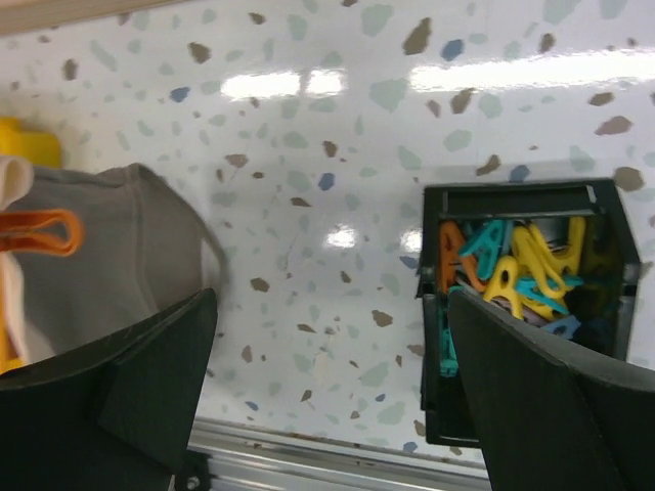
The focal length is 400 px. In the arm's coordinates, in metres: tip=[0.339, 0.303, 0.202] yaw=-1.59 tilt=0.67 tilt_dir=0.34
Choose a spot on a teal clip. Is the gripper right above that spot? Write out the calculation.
Teal clip: at (487, 240)
Spot straight below the gripper: (398, 216)
Error right in the picture ≈ 0.067 m
Error up in the picture ≈ -0.012 m
Picture right, in the arm's axes = (cos(yaw), sin(yaw)) = (cos(-1.59), sin(-1.59)) = (-0.019, -1.000)
Picture up, in the arm's axes = (-sin(yaw), cos(yaw)) = (1.000, -0.019)
Move = error right × picture right + error up × picture up = 0.067 × (-0.019, -1.000) + (-0.012) × (1.000, -0.019) = (-0.013, -0.067) m
Target = tip + move = (0.339, 0.303) + (-0.013, -0.067) = (0.326, 0.236) m
Length of the move = √((-0.013)² + (-0.067)²) = 0.068 m
Lined up (within 0.02 m)? 0.068 ≥ 0.02, so no
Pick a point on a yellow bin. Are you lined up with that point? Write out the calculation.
Yellow bin: at (39, 147)
Spot straight below the gripper: (398, 216)
Error right in the picture ≈ -0.317 m
Error up in the picture ≈ 0.055 m
Picture right, in the arm's axes = (cos(yaw), sin(yaw)) = (cos(-1.59), sin(-1.59)) = (-0.019, -1.000)
Picture up, in the arm's axes = (-sin(yaw), cos(yaw)) = (1.000, -0.019)
Move = error right × picture right + error up × picture up = -0.317 × (-0.019, -1.000) + 0.055 × (1.000, -0.019) = (0.061, 0.316) m
Target = tip + move = (0.339, 0.303) + (0.061, 0.316) = (0.400, 0.619) m
Length of the move = √(0.061² + 0.316²) = 0.322 m
Lined up (within 0.02 m)? 0.322 ≥ 0.02, so no
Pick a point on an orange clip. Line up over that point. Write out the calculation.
Orange clip: at (18, 225)
Spot straight below the gripper: (398, 216)
Error right in the picture ≈ -0.118 m
Error up in the picture ≈ 0.027 m, after correcting for the viewing angle (in raw pixels, the point is below the landing spot)
Picture right, in the arm's axes = (cos(yaw), sin(yaw)) = (cos(-1.59), sin(-1.59)) = (-0.019, -1.000)
Picture up, in the arm's axes = (-sin(yaw), cos(yaw)) = (1.000, -0.019)
Move = error right × picture right + error up × picture up = -0.118 × (-0.019, -1.000) + 0.027 × (1.000, -0.019) = (0.029, 0.117) m
Target = tip + move = (0.339, 0.303) + (0.029, 0.117) = (0.368, 0.420) m
Length of the move = √(0.029² + 0.117²) = 0.121 m
Lined up before moving (within 0.02 m)? 0.121 ≥ 0.02, so no
